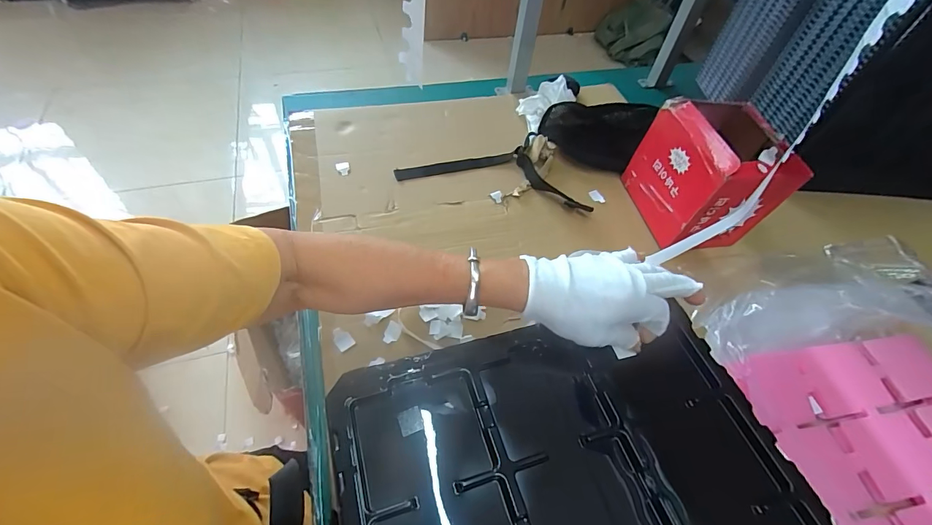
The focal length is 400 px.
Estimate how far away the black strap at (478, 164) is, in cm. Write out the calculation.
Edges: (395, 176), (593, 208)
True size ~ 31.7 cm
Size in the image = sqrt((593 - 395)**2 + (208 - 176)**2) = 201 px
Distance from the camera = focal length * true size / size in the image = 400 * 31.7 / 201 = 63.1 cm
